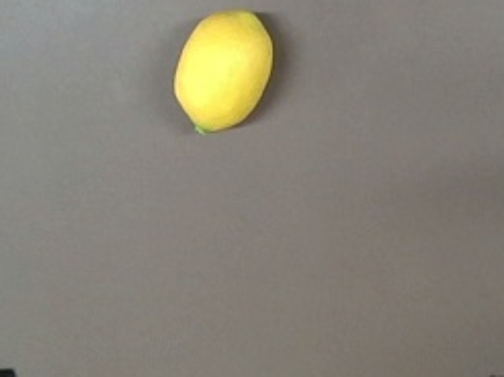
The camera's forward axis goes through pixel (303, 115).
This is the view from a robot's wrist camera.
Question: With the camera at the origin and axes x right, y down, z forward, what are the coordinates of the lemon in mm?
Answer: (-52, -37, 536)

